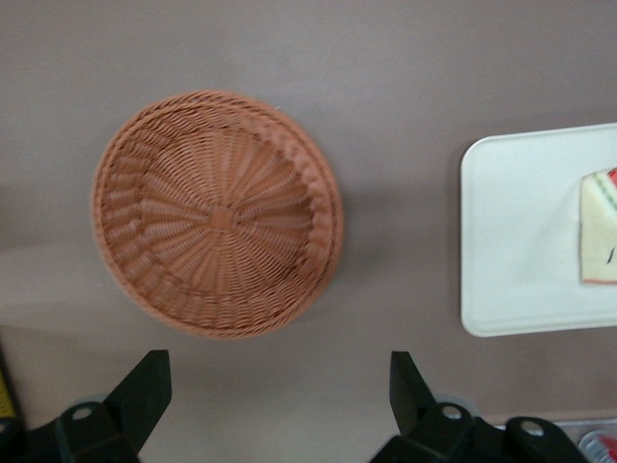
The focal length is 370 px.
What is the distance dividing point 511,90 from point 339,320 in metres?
0.358

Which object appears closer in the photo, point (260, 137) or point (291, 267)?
point (260, 137)

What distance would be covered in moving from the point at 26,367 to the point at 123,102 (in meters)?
0.422

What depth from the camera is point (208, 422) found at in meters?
0.573

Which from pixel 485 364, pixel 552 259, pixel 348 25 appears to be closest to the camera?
pixel 348 25

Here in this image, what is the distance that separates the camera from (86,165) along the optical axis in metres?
0.472

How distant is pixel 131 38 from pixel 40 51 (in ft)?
0.361

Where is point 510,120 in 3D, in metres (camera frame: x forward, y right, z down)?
(0.444, 0.238, -0.139)

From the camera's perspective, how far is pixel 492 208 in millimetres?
472

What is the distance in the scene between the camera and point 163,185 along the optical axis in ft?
1.523

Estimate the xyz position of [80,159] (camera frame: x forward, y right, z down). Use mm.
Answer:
(470, -292, -97)

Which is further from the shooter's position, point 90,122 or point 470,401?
point 470,401

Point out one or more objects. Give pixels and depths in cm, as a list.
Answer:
- tray [521,241]: 48.2 cm
- whole basket [217,212]: 46.8 cm
- sandwich [599,227]: 46.8 cm

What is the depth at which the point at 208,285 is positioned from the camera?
0.497 metres

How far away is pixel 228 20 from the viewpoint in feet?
1.392

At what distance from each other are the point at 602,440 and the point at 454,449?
2.101ft

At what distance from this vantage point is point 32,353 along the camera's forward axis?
1.801 feet

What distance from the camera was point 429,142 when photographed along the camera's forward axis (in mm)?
454
